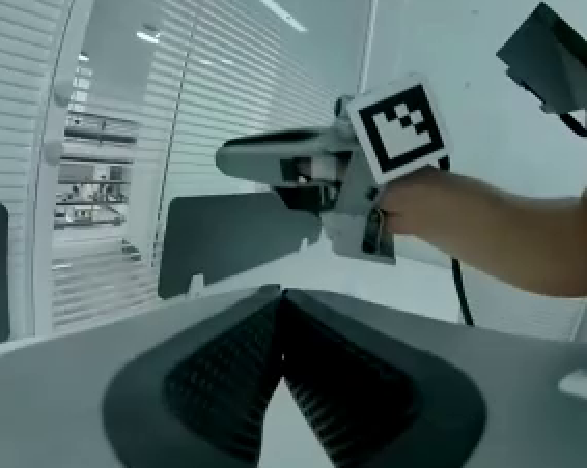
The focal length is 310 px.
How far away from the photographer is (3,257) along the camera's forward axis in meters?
0.37

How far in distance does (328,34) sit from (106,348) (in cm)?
118.0

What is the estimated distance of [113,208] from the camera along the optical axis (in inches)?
21.14

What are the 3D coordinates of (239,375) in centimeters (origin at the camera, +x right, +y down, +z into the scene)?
(-1.5, 4.3, 9.5)

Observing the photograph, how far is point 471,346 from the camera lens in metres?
0.08

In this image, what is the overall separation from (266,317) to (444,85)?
141.1cm

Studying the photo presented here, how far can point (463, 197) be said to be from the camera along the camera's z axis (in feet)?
0.85

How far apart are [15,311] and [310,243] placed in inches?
39.13

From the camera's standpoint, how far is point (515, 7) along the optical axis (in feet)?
3.09

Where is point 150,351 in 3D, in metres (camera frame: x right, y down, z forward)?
(-0.034, 0.030, 0.074)

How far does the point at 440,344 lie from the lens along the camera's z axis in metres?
0.08

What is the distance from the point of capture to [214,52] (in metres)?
0.61

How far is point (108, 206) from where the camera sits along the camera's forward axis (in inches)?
20.78

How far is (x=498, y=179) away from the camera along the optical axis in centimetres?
116.1

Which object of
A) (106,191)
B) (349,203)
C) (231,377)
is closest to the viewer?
(231,377)

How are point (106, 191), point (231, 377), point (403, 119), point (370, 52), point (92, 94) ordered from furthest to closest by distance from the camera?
1. point (370, 52)
2. point (106, 191)
3. point (92, 94)
4. point (403, 119)
5. point (231, 377)

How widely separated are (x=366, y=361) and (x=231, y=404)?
42 mm

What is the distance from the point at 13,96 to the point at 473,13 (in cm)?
159.3

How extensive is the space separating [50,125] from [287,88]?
2.222 feet

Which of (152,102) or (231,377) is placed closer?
(231,377)

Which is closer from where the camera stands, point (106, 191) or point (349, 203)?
point (349, 203)

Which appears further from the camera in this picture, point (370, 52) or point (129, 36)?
point (370, 52)

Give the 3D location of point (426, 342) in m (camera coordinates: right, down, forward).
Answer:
(0.033, 0.029, 0.080)
